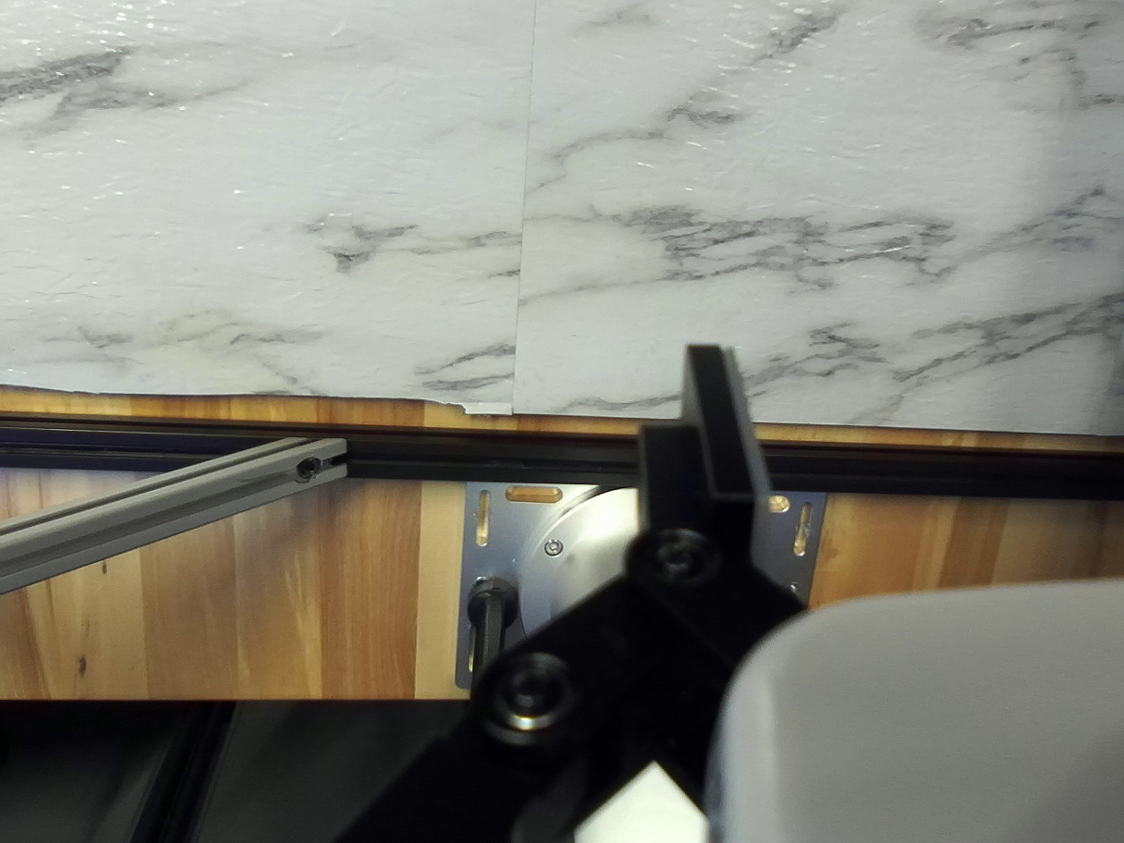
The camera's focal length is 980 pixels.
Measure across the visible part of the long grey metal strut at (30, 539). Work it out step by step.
True size ≈ 2.7 cm
Edges: (22, 515), (43, 578)
Size in the image = √((43 − 22)² + (578 − 515)²) = 66 px
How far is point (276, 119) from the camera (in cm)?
42.6
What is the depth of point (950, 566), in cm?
53.8
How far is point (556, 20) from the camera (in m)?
0.425
